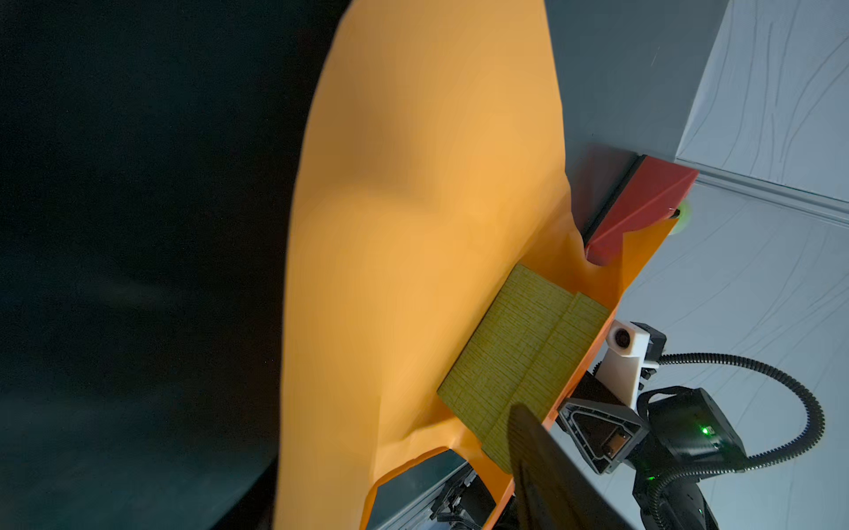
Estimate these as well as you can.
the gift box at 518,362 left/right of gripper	Right.
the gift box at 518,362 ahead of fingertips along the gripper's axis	4.0 inches.
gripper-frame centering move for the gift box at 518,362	Right 3.0 inches and down 3.1 inches.
